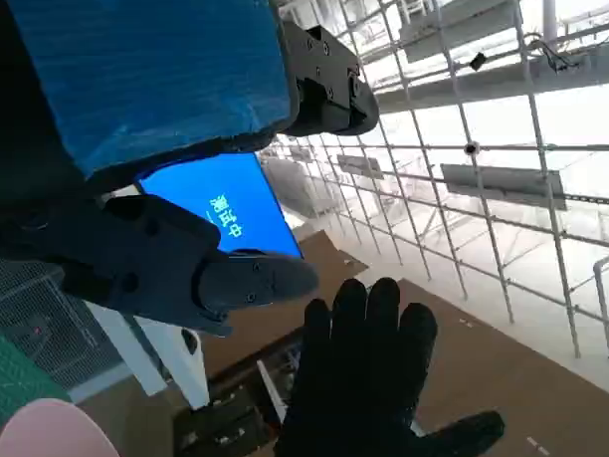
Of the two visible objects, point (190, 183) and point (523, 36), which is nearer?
point (190, 183)

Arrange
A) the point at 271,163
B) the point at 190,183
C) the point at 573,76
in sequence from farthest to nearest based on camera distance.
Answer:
1. the point at 271,163
2. the point at 573,76
3. the point at 190,183

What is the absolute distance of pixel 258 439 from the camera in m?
2.792

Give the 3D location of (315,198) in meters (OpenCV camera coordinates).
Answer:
(0.163, -0.426, 5.603)

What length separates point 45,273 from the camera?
1226 mm

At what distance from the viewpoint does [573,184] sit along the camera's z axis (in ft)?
8.941

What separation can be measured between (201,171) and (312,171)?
14.911 ft

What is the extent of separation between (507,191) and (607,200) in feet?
2.484

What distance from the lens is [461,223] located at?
3.885 m

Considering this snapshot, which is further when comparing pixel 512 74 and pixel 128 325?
pixel 512 74

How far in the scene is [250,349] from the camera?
128.64 inches

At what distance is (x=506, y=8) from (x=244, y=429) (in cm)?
332.1

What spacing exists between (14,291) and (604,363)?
3.269 metres

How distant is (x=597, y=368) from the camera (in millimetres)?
2549

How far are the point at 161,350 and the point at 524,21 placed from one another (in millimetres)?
2599

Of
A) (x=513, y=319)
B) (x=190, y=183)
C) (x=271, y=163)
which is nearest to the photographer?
(x=190, y=183)

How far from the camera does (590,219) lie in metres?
2.742

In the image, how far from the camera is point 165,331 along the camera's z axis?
113.8 cm

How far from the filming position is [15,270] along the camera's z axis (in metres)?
1.201

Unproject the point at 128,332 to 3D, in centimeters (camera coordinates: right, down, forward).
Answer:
(-50.7, 29.9, 111.0)

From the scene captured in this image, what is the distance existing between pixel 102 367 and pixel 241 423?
6.192 feet

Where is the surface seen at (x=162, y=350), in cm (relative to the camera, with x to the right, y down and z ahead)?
(-42.0, 36.3, 114.2)
